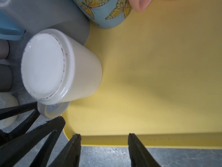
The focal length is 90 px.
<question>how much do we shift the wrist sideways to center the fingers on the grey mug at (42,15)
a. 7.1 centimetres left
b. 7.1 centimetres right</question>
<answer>a</answer>
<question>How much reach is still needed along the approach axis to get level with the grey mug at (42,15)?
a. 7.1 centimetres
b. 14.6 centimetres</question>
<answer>a</answer>
